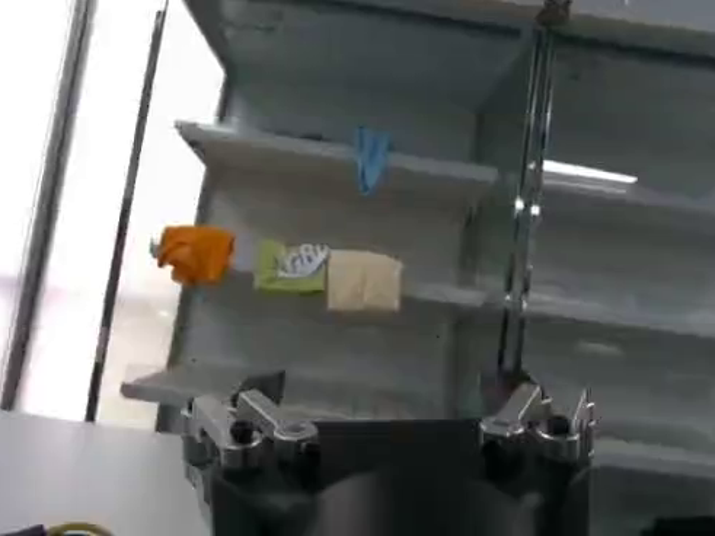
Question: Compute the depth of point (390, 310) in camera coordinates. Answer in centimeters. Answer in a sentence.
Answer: I'd say 124 cm.

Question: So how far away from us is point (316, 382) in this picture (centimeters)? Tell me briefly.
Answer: About 154 cm.

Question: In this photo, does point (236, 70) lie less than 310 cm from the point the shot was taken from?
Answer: yes

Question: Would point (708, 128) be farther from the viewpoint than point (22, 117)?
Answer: no

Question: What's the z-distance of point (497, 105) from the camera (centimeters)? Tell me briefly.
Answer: Estimated at 145 cm.

